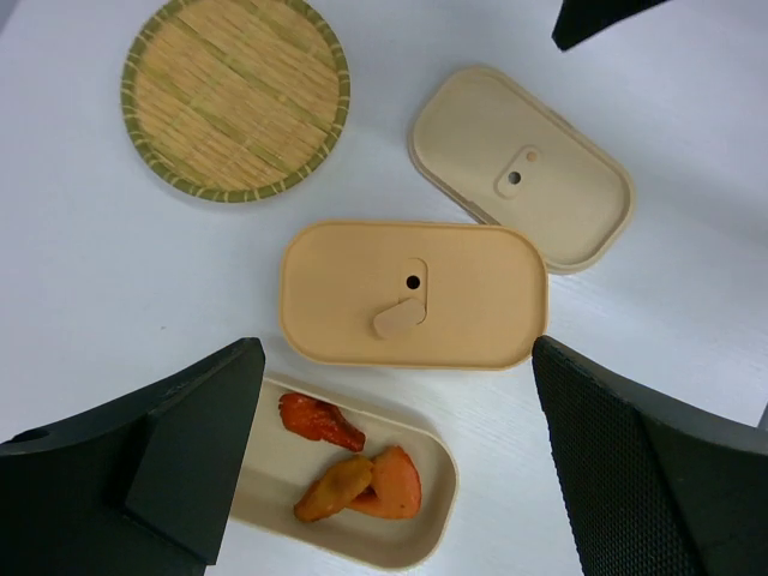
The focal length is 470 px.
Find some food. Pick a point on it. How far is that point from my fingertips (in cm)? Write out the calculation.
Where the fingertips would meet: at (393, 349), depth ≈ 14.9 cm
Food: at (313, 419), depth ≈ 33.6 cm
Forward = object depth − fingertip depth = 33.6 − 14.9 = 18.7 cm
Right of the fingertips ≈ -5.6 cm
Down from the fingertips ≈ 7.5 cm
Straight-line distance = √(forward² + right² + down²) = √(18.7² + (-5.6)² + 7.5²) = 20.9 cm
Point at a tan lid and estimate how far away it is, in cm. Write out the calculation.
Location: (414, 294)
Opposite edges: (281, 290), (546, 299)
Size in the image = √((546 − 281)² + (299 − 290)²) = 265 px
Actual size ≈ 18.6 cm
Distance = focal length × actual size ÷ size in the image = 470 × 18.6 ÷ 265 = 33.0 cm
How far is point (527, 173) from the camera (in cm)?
37.7
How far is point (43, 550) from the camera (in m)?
0.063
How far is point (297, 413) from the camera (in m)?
0.334
